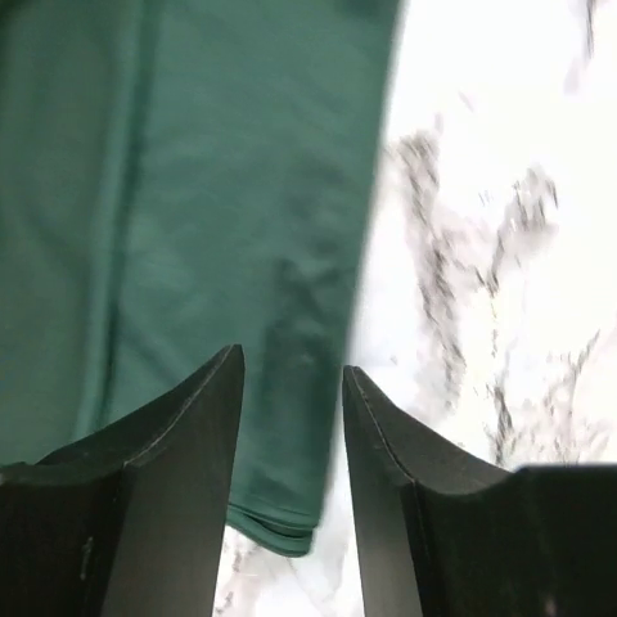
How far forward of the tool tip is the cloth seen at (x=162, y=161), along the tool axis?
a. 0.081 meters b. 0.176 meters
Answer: a
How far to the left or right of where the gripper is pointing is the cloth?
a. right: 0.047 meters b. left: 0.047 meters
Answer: b
